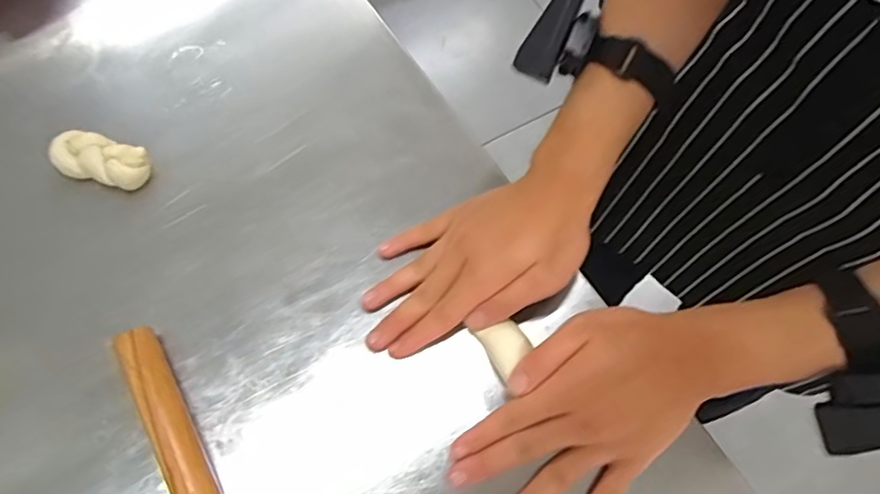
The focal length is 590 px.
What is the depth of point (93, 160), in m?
0.454
